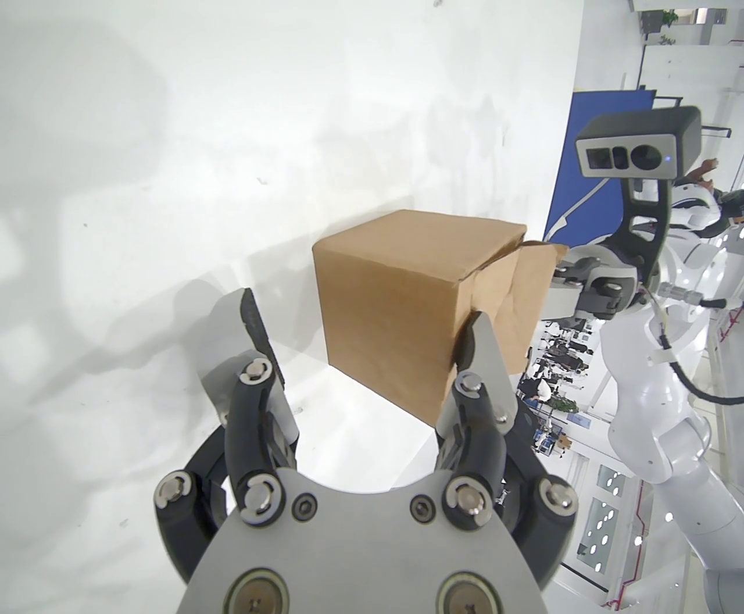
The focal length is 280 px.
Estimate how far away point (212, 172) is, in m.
0.098
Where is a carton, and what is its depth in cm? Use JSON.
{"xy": [396, 315], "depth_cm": 12.3}
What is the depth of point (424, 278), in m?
0.106
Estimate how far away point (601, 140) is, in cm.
17.1
